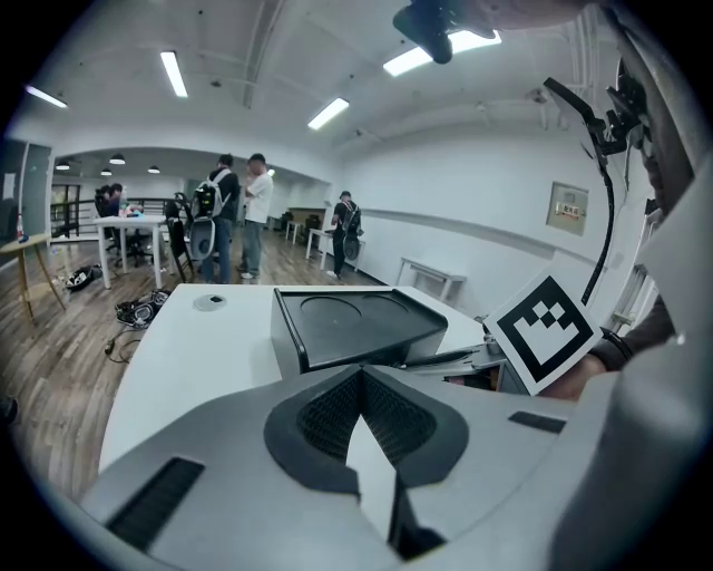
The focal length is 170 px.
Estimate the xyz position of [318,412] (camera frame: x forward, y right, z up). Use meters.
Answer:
(0.065, -0.018, -0.058)

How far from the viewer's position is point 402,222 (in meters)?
2.84

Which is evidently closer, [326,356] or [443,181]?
[326,356]

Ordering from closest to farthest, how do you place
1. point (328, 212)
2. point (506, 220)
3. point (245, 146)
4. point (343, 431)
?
point (343, 431), point (506, 220), point (245, 146), point (328, 212)

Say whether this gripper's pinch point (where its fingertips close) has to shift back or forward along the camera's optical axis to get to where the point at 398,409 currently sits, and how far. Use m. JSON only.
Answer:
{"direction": "back", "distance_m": 0.041}

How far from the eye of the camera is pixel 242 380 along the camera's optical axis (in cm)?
15.6

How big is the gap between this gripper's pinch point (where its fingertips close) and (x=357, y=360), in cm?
4.6

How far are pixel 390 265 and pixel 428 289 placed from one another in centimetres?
88.0

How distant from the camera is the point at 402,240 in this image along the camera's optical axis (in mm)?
2863

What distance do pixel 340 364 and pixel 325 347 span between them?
2.2 cm

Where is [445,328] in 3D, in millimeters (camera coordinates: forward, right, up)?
(249, 139, -72)

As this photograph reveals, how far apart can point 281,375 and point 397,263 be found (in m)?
2.95

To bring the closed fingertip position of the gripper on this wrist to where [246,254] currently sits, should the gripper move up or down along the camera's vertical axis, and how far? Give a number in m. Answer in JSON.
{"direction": "up", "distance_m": 0.448}

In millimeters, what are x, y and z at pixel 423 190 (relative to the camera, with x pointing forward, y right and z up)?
(2450, 1072, 1532)

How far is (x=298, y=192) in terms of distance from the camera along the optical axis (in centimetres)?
491.1

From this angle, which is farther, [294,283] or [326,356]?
[294,283]

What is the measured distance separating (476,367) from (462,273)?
241.9 cm

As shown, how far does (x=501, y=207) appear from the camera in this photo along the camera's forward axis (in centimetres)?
161.9

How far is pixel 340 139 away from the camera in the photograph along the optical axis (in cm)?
340.6

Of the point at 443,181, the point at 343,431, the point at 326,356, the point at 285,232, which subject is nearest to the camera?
the point at 343,431

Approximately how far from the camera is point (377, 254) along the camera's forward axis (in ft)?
10.98

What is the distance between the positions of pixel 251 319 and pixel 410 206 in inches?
117.24

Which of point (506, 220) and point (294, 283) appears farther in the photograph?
point (294, 283)

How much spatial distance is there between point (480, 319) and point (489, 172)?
1.94m

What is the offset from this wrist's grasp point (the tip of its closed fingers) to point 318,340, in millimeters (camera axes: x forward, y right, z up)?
(49, -47, -2)

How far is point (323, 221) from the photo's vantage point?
15.333 feet

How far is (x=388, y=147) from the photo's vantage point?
2.90 meters
